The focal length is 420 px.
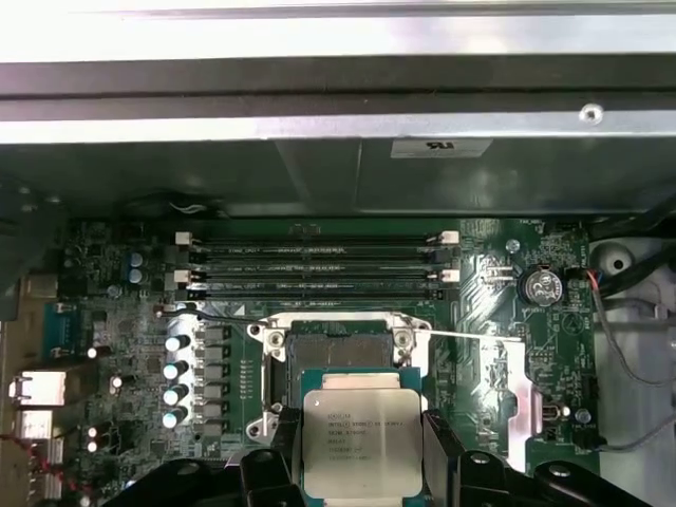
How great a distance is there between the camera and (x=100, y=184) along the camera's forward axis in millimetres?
170

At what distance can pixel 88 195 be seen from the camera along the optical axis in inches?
7.38

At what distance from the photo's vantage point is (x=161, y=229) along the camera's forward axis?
0.241m

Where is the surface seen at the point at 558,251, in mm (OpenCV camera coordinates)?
(125, -4, 237)

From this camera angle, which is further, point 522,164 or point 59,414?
point 59,414

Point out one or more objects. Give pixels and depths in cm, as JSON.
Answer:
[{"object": "coin cell battery", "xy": [541, 286], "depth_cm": 23.0}, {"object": "cpu cover", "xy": [517, 396], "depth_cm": 18.4}]

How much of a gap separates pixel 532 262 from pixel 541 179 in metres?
0.084

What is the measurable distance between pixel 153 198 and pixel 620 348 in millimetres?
272

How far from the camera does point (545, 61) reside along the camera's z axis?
0.293ft

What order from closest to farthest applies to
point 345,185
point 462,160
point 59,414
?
1. point 462,160
2. point 345,185
3. point 59,414

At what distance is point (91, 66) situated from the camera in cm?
9.2

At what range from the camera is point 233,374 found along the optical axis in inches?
9.18

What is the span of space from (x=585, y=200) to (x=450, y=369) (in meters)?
0.112

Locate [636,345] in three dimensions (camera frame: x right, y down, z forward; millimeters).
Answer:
(177, 52, 245)

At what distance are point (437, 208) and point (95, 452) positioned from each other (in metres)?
0.231

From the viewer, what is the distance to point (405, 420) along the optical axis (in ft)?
0.477

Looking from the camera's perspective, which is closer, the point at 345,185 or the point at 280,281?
the point at 345,185

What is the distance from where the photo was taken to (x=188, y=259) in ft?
0.731
